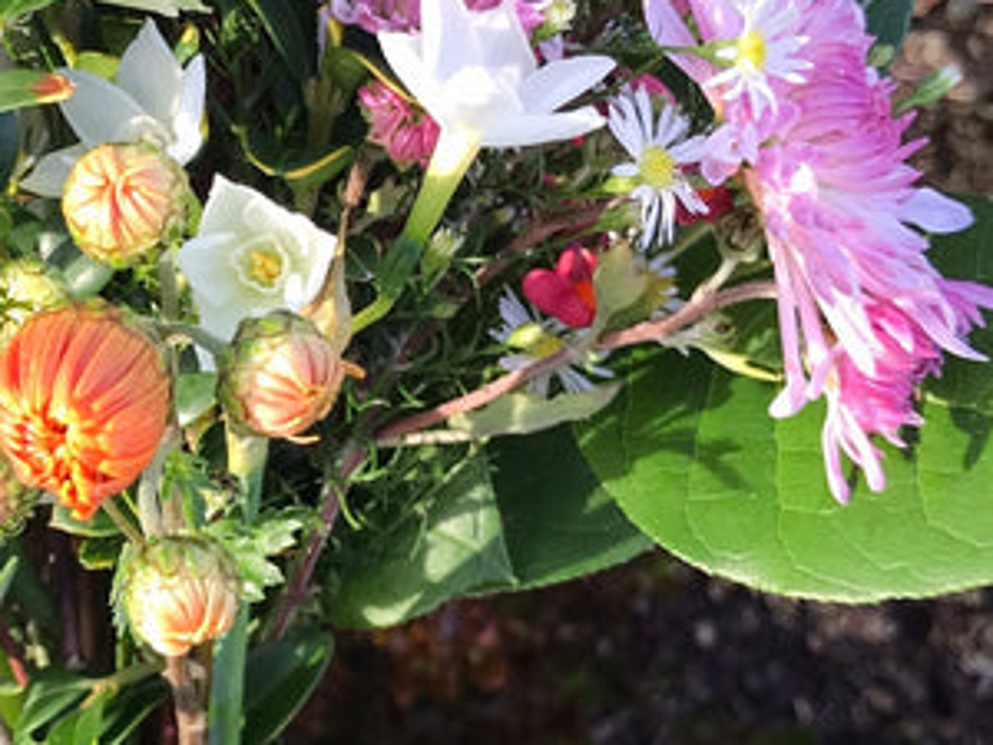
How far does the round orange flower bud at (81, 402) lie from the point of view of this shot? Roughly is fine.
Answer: 0.45 m
